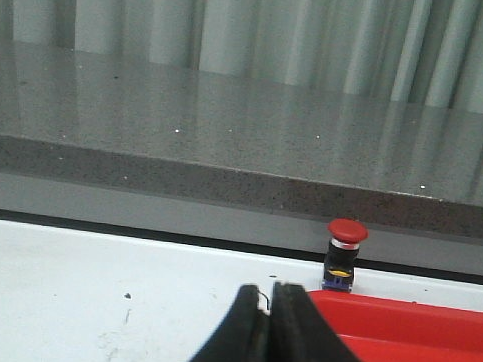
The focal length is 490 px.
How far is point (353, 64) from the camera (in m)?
1.080
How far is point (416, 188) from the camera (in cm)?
54.2
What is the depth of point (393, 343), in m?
0.430
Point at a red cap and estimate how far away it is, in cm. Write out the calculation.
Position in the image: (347, 230)
Edges: (328, 227), (367, 235)
Size in the image = √((367 − 328)² + (235 − 227)²) = 40 px
Real size ≈ 3.7 cm
Depth = focal length × real size ÷ size in the image = 490 × 3.7 ÷ 40 = 45.3 cm
